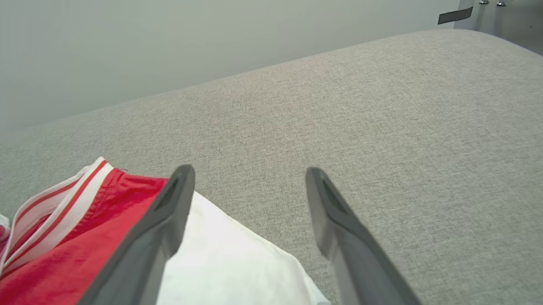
Query: Could you estimate how far the jersey at (x=47, y=263) is from the camera, in cm?
Result: Around 16.7 centimeters.
Query: What's the additional depth of the pale wall at (x=161, y=12) compared with the spot at (x=537, y=170), in cm?
Result: That's about 29.8 centimeters.
Query: Give an estimate of the distance between the pale wall at (x=161, y=12) and the jersey at (x=47, y=263). [cm]
Result: Just about 47.1 centimeters.
Query: Please determine how far apart the spot at (x=210, y=85) and the spot at (x=102, y=117) are. [cm]
Result: About 15.0 centimeters, straight-line.
Query: Using depth, how far is the spot at (x=537, y=170) from the spot at (x=28, y=75), in cm?
Result: Best guess: 79.3 centimeters.
Query: The spot at (x=102, y=117) or the spot at (x=389, y=92), farther from camera?
Result: My answer is the spot at (x=102, y=117).
Query: How far is the spot at (x=210, y=85) from where the picture was taken, in cm?
Result: Close to 37.8 centimeters.
Query: For this image, determine the depth of the spot at (x=347, y=138). [cm]
Result: Maybe 23.6 centimeters.
